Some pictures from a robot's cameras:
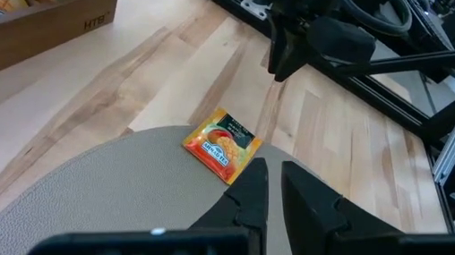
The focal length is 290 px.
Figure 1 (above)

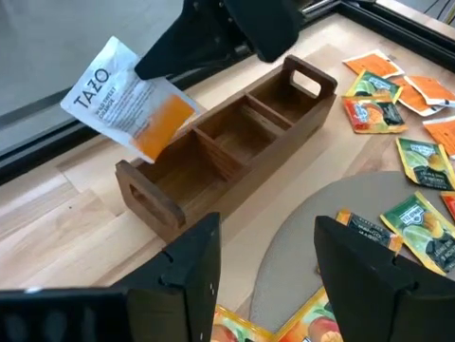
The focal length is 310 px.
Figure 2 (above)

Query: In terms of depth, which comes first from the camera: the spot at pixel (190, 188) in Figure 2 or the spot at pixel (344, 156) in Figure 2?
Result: The spot at pixel (190, 188) in Figure 2.
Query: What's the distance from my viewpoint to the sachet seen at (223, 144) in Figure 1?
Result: About 317 millimeters.
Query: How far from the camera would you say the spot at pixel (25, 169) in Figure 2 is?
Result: About 300 millimeters.
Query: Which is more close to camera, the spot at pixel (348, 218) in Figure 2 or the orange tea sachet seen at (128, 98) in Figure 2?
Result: The orange tea sachet seen at (128, 98) in Figure 2.
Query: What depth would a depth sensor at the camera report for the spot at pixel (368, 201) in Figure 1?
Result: About 369 millimeters.
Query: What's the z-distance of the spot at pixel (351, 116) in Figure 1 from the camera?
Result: About 483 millimeters.
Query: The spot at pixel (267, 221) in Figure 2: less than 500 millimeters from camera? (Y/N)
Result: Y.
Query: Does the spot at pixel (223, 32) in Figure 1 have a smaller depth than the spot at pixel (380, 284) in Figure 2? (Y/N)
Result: N.
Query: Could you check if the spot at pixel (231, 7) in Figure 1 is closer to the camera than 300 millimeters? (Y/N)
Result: N.
